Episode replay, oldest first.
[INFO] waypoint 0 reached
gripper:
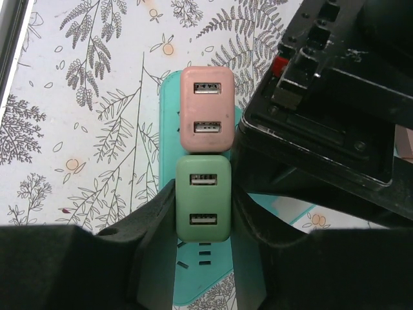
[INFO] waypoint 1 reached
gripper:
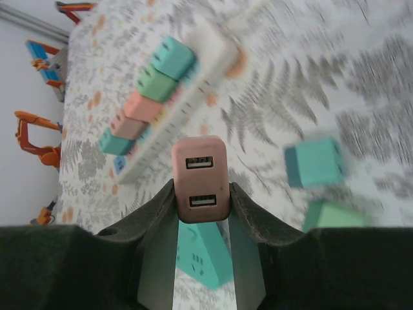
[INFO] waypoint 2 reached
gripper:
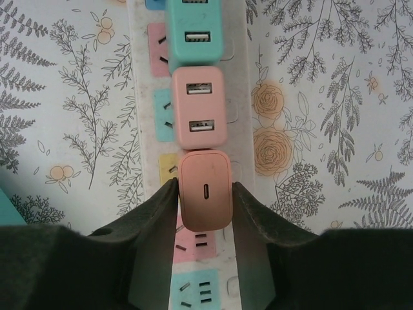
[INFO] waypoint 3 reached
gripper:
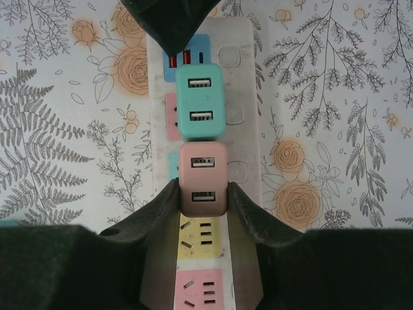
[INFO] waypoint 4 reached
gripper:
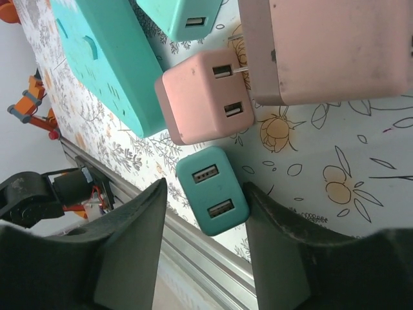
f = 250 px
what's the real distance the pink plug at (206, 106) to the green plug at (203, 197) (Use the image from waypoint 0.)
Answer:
Somewhere around 4.1 centimetres.
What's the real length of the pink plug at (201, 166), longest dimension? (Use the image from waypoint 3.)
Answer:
Approximately 3.9 centimetres.
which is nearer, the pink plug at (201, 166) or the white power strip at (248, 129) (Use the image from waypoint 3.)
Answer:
The pink plug is in front.
